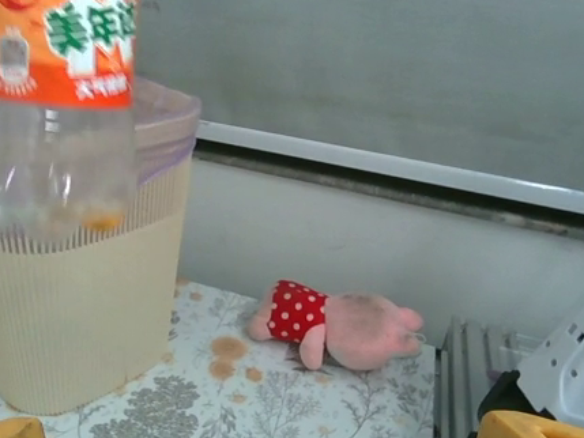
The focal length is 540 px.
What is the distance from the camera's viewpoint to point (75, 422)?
518mm

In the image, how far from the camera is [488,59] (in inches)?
27.16

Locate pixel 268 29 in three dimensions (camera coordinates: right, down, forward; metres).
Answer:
(-0.033, -0.257, 0.737)

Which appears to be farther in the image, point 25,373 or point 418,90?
point 418,90

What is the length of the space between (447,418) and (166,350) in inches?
13.03

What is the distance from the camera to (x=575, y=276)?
30.93 inches

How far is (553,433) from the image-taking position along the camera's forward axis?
8.3cm

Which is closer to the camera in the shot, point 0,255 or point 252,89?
point 0,255

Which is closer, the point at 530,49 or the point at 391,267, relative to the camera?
the point at 530,49

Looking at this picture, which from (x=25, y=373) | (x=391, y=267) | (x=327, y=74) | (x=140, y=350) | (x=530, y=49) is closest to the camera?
(x=25, y=373)

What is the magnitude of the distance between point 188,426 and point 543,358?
339 mm

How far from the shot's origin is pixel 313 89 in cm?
75.4

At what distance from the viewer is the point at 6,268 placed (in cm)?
43.5

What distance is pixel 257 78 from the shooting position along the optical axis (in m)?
0.766

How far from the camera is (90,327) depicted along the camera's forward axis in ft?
1.626

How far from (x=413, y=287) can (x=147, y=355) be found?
1.454 feet

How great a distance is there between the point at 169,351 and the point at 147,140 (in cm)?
29.9

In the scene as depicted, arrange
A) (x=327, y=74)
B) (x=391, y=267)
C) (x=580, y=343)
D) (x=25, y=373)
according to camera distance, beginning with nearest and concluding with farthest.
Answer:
1. (x=580, y=343)
2. (x=25, y=373)
3. (x=327, y=74)
4. (x=391, y=267)

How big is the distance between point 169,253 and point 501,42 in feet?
1.556

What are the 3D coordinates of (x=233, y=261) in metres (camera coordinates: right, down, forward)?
(-0.102, 0.074, 0.919)

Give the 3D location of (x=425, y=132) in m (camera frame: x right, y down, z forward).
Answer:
(0.178, -0.116, 0.742)

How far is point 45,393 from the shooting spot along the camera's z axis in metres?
0.508

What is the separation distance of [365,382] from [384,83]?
388 millimetres
